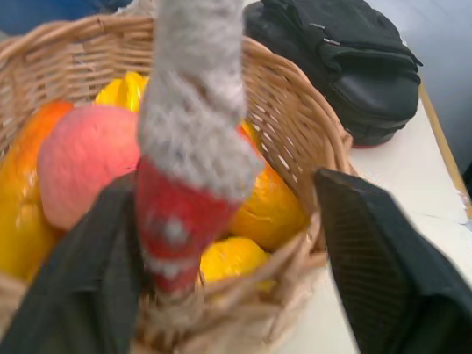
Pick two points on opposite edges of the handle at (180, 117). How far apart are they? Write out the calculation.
True size ≈ 1.8 cm
Edge pixels: (140, 116), (240, 120)
Size in pixels = √((240 − 140)² + (120 − 116)²) = 100 px
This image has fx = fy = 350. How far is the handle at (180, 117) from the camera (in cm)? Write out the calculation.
Distance = focal length × true size ÷ size in pixels = 350 × 1.8 ÷ 100 = 6.3 cm
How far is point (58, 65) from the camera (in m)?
0.22
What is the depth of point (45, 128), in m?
0.18
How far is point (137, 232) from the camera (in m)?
0.07
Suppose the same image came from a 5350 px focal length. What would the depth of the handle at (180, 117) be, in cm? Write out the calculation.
Distance = focal length × true size ÷ size in pixels = 5350 × 1.8 ÷ 100 = 96.3 cm
